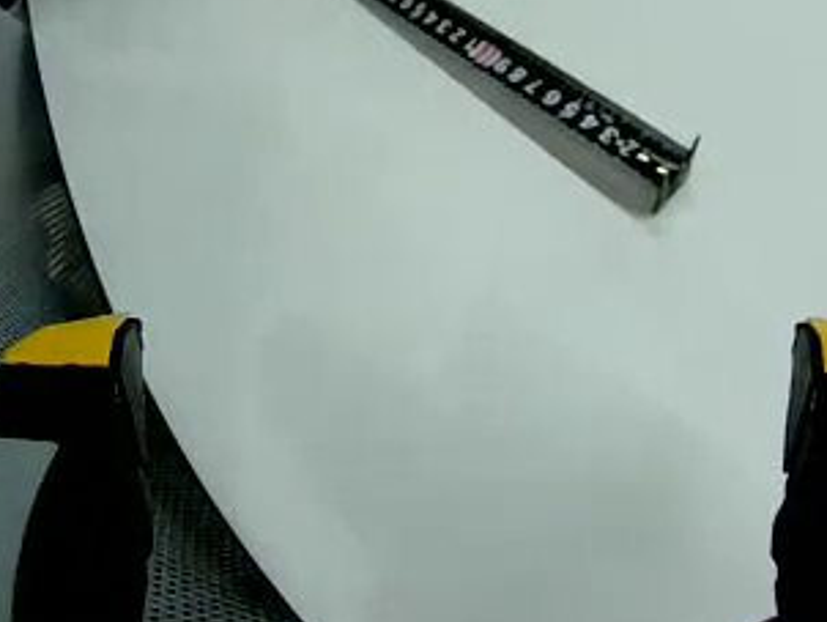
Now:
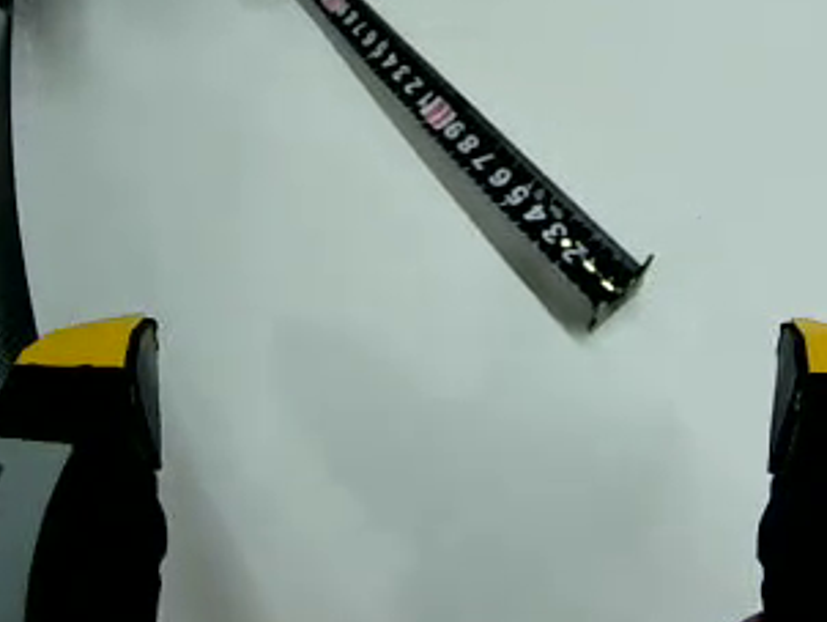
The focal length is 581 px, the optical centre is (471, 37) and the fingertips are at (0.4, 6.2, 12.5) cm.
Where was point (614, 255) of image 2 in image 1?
[665, 146]
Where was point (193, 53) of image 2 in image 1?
[225, 41]
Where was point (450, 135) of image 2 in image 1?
[500, 70]
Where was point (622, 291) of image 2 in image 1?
[677, 176]
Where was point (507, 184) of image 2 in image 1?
[559, 103]
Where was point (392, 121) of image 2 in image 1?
[444, 69]
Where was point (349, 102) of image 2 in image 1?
[395, 63]
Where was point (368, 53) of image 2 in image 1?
[408, 14]
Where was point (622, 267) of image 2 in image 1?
[674, 155]
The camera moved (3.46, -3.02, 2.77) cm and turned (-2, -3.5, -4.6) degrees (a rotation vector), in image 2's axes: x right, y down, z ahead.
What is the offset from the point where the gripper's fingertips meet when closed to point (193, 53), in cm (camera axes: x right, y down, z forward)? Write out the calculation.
In image 1: (225, 41)
Lens distortion: too large to triangulate
Estimated depth: about 27.8 cm
Right of the camera: about -14.5 cm
Down from the camera: about 0.8 cm
From the fingertips = (right, down, depth) - fingertips = (-14.5, 0.8, 27.8) - (0.4, 6.2, 12.5) = (-14.9, -5.4, 15.3) cm
Is that point where the fingertips would close? no
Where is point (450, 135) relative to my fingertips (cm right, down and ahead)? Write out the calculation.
In image 1: (500, 70)
Lens distortion: small
Corrected for the turn = (500, 70) rotated by (2, 3.5, 4.6) degrees = (534, 53)
Disparity in x = 534 - 450 = 84 px
Pixels from centre = 534 - 471 = 63 px
Depth = (focal length * move right - pixels from centre * move ahead) / disparity = (581 * 3.46 - 63 * 2.77) / 84 = (2010.26 - 174.51) / 84 = 1835.75 / 84 = 21.9 cm
Right of the camera = (x - centre x) * depth / focal length = (450 - 471) * 21.9 / 581 = -0.8 cm
Down from the camera = (y - centre y) * depth / focal length = (135 - 37) * 21.9 / 581 = 3.7 cm
From the fingertips = (right, down, depth) - fingertips = (-0.8, 3.7, 21.9) - (0.4, 6.2, 12.5) = (-1.2, -2.5, 9.4) cm
Is that point where the fingertips would close? no
